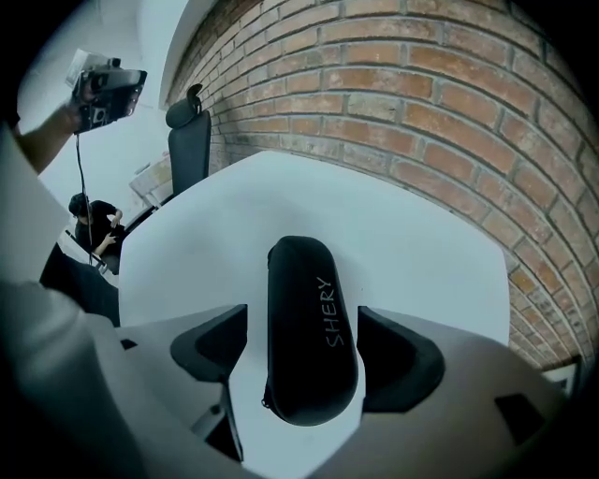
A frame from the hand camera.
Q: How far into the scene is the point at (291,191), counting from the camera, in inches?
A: I'd estimate 11.6 inches.
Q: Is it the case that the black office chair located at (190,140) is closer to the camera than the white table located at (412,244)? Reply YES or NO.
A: NO
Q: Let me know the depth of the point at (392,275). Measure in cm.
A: About 16.2 centimetres from the camera.
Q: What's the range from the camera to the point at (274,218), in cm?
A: It's about 24.4 centimetres away.
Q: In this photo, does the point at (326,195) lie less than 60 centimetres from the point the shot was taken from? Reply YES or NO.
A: YES
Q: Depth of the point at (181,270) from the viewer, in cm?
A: It's roughly 18.6 centimetres from the lens.
